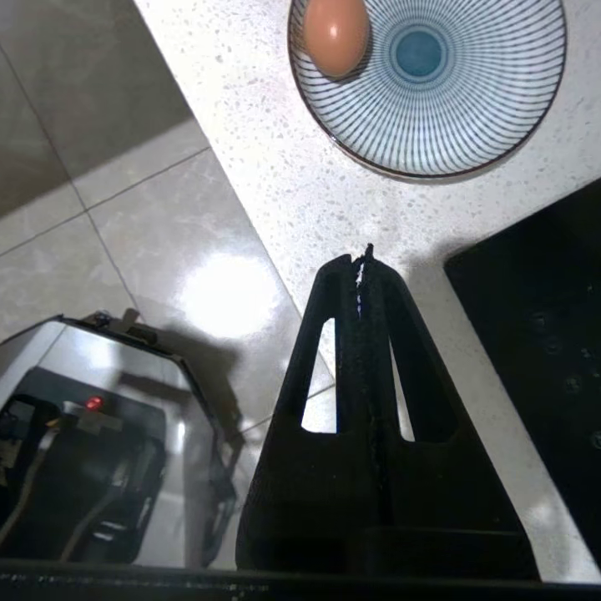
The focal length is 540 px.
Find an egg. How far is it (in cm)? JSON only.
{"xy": [335, 37], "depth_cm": 32.8}
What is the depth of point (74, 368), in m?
0.919
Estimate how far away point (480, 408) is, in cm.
38.3
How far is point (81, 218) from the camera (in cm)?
119.0
